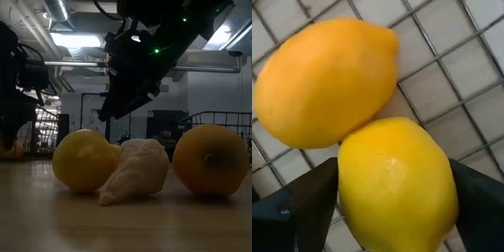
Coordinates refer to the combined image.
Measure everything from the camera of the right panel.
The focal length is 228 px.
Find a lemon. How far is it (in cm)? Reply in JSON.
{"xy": [396, 185], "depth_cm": 7.6}
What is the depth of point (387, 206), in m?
0.076
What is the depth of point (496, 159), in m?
0.130
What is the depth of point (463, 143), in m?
0.132
